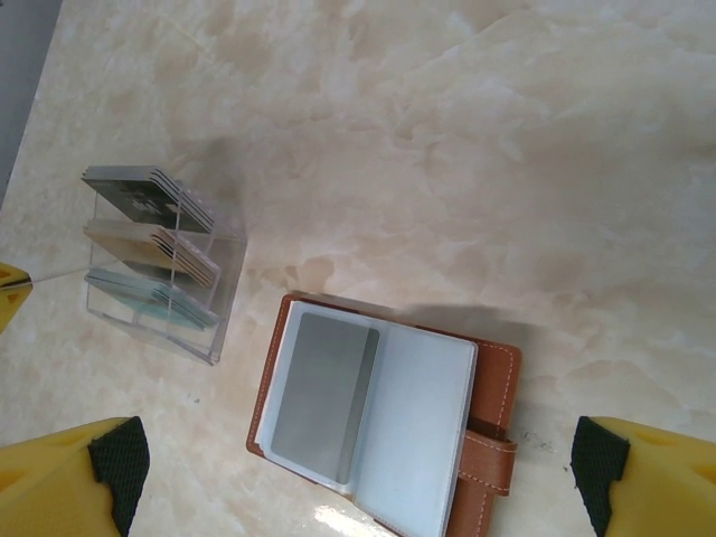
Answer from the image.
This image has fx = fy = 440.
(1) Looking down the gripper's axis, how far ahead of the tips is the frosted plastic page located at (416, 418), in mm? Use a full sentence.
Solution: Along the tool axis, the frosted plastic page located at (416, 418) sits beyond the tool tip by 95 millimetres.
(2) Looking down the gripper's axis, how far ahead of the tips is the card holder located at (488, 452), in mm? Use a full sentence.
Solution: Along the tool axis, the card holder located at (488, 452) sits beyond the tool tip by 70 millimetres.
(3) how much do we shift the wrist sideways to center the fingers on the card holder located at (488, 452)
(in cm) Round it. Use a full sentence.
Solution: Compared with the fingertips, the card holder located at (488, 452) sits off to the side by 6 centimetres to the right.
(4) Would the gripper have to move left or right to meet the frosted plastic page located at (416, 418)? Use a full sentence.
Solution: To reach the frosted plastic page located at (416, 418), the hand has to go right.
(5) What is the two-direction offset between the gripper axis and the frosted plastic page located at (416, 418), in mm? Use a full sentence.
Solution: The gripper should go 29 millimetres to the right and 87 millimetres down.
